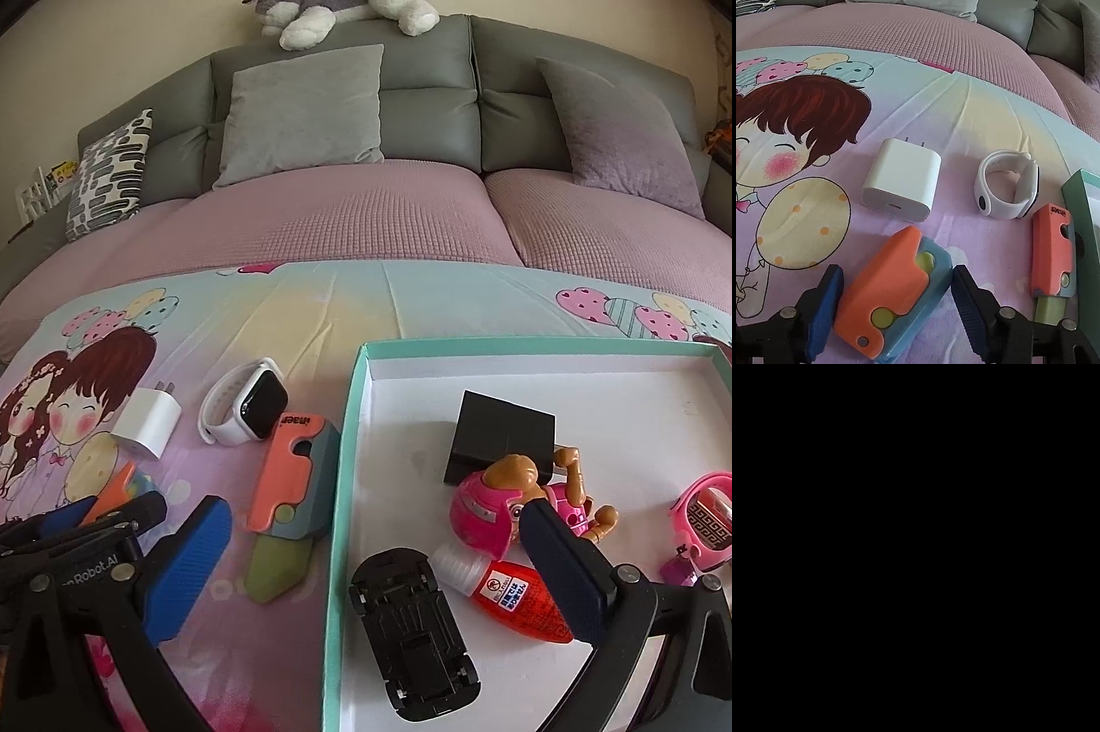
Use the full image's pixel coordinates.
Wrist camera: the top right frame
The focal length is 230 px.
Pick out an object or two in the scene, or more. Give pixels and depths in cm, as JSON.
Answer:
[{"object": "orange-and-blue folded toy knife", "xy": [893, 295], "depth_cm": 9.4}, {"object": "white smartwatch", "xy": [1006, 189], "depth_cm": 17.6}, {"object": "white charger", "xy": [902, 186], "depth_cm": 12.8}]

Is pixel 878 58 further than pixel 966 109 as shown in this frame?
Yes

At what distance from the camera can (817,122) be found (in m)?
0.17

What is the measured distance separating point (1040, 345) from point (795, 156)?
0.605 ft

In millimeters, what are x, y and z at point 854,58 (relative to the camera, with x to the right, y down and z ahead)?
(-78, -165, 255)

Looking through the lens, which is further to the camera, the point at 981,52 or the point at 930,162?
the point at 981,52

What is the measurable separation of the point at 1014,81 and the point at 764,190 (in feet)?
1.31

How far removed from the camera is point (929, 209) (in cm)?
12.9

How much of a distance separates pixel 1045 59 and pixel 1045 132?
0.66m

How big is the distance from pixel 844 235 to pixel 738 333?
0.09 meters

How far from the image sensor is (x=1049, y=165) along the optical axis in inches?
8.27

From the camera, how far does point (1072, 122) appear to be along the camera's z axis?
15.71 inches

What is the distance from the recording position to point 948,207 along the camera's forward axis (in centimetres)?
15.4

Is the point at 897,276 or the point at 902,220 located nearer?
the point at 897,276

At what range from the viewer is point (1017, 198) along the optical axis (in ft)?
0.53

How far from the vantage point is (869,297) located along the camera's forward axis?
9.2 centimetres

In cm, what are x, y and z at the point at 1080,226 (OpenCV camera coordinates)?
(14.2, 3.2, 15.5)

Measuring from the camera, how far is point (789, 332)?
0.181 ft
